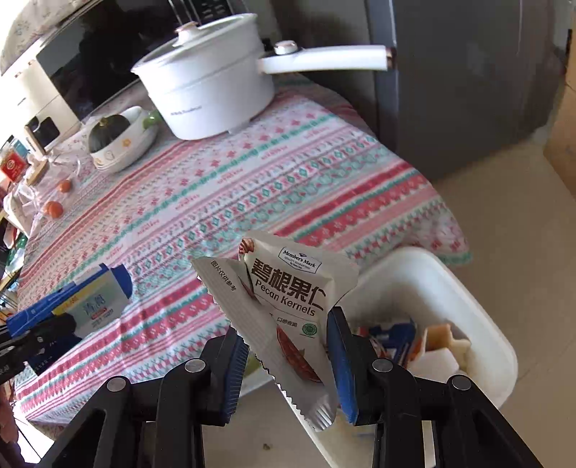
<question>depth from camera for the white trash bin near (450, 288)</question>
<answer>0.243 meters</answer>
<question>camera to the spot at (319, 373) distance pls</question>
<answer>0.099 meters</answer>
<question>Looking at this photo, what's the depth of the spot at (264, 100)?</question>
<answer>0.400 meters</answer>
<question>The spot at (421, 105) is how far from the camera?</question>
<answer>0.384 meters</answer>
